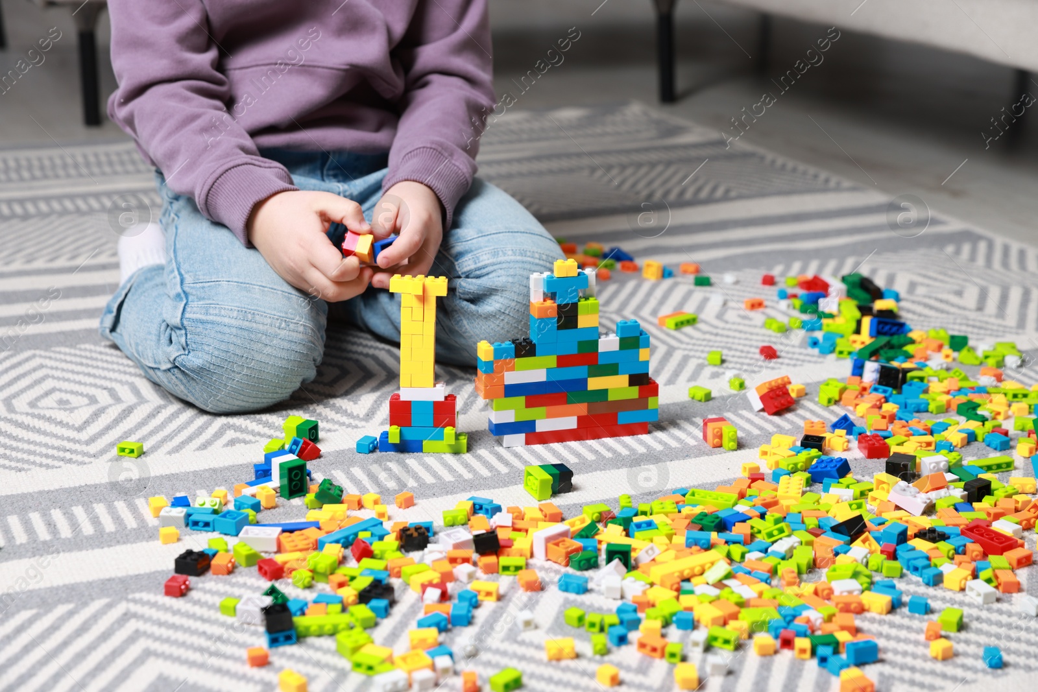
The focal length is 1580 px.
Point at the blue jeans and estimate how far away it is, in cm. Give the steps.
Position in the image: (281, 325)
Opposite edges: (101, 331), (555, 247)
Span in the image = sqrt((555 - 101)^2 + (331 - 247)^2) = 462 px
Actual span ≈ 30.1 cm
Distance from the camera = focal length * actual span / span in the image = 1580 * 30.1 / 462 = 102.9 cm
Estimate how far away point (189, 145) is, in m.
1.022
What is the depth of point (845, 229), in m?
1.375
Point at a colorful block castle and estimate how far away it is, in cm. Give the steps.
Position in the image: (567, 369)
Opposite edges: (480, 394), (648, 347)
Span in the image = sqrt((648 - 480)^2 + (394 - 347)^2) = 174 px
Actual span ≈ 10.6 cm
Distance from the camera = focal length * actual span / span in the image = 1580 * 10.6 / 174 = 96.3 cm
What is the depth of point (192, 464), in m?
0.945
